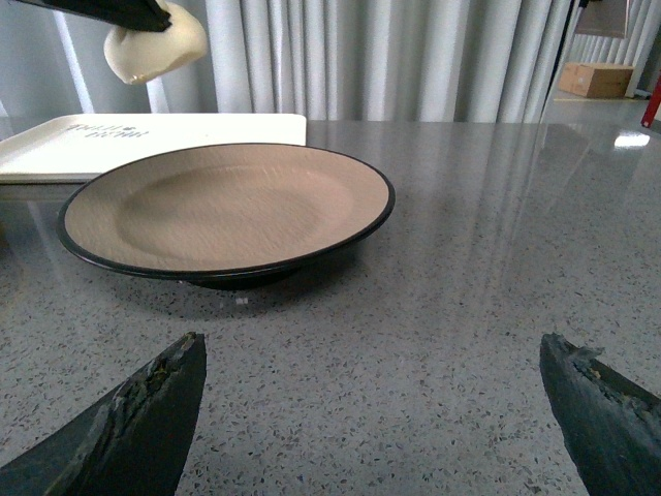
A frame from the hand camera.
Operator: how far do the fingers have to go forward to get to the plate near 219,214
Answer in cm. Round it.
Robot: 22 centimetres
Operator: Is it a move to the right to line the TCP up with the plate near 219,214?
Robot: nope
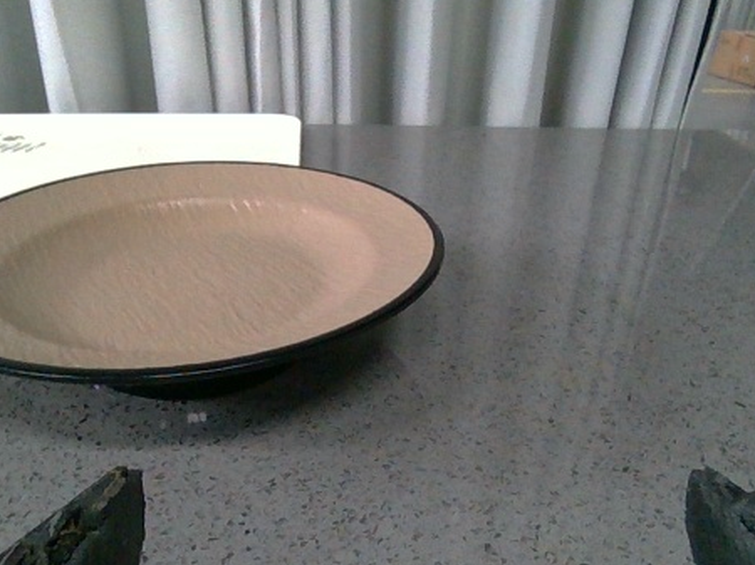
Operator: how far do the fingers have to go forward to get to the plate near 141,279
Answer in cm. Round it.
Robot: 21 centimetres
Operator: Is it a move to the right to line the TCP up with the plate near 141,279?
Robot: nope
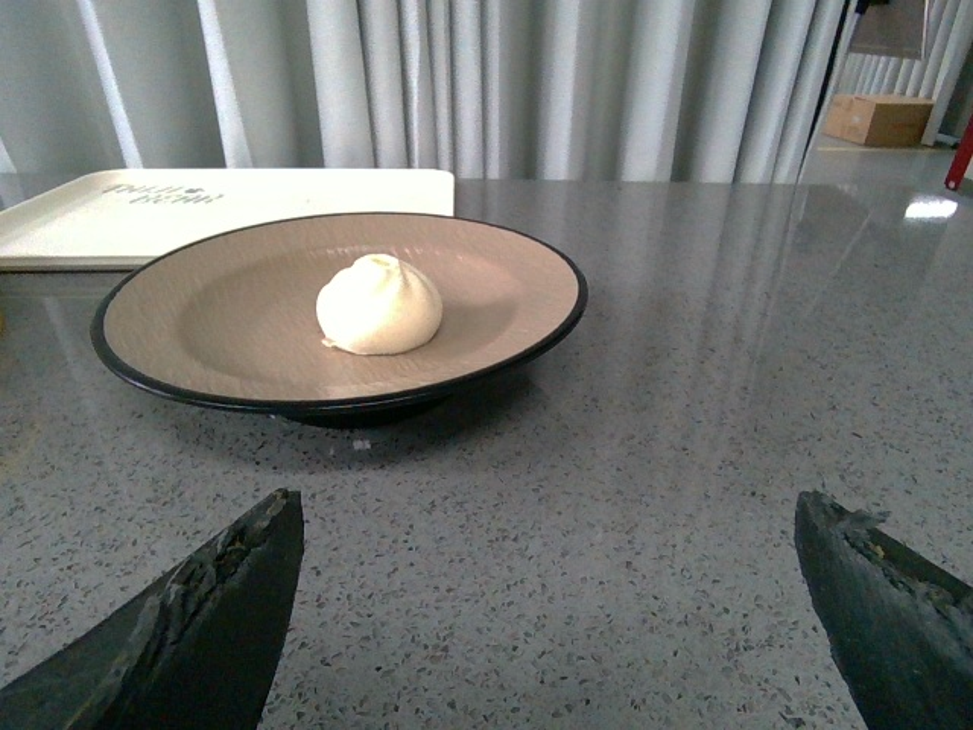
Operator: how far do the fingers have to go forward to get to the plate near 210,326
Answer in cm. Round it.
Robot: 18 centimetres
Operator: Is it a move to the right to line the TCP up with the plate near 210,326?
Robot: nope
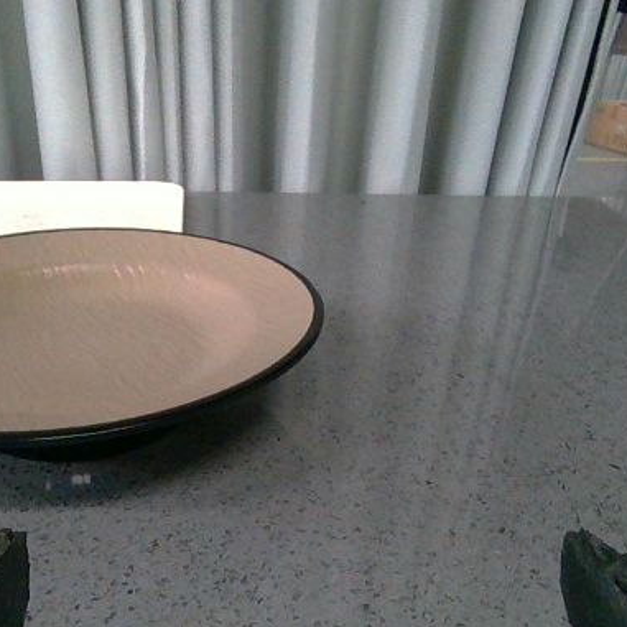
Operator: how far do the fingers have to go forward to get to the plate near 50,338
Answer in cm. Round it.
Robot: 22 centimetres
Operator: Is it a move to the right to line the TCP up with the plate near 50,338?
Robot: nope
